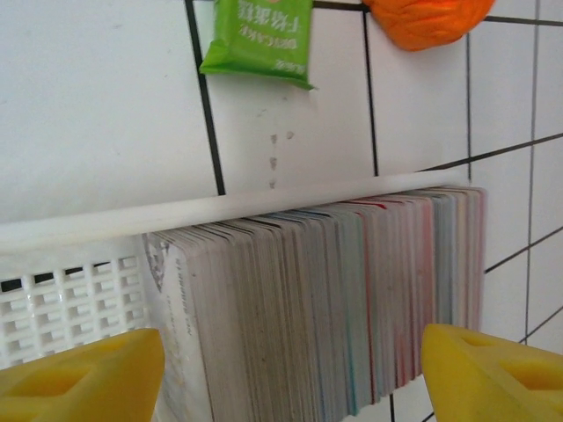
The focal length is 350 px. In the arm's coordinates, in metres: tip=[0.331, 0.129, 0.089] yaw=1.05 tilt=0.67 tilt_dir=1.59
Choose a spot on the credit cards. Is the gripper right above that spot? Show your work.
Credit cards: at (334, 299)
Where the gripper would land: (253, 317)
Gap right in the image ≈ 0.033 m
Gap up in the image ≈ -0.002 m
Image right, in the arm's axes = (cos(yaw), sin(yaw)) = (cos(1.05), sin(1.05)) = (0.498, 0.867)
Image up, in the arm's axes = (-sin(yaw), cos(yaw)) = (-0.867, 0.498)
Move = gap right * image right + gap up * image up = 0.033 * (0.498, 0.867) + (-0.002) * (-0.867, 0.498) = (0.018, 0.028) m
New position = tip + move = (0.331, 0.129) + (0.018, 0.028) = (0.349, 0.157) m
Length of the move = sqrt(0.018^2 + 0.028^2) = 0.033 m
Lined up (within 0.02 m)? 0.033 >= 0.02, so no
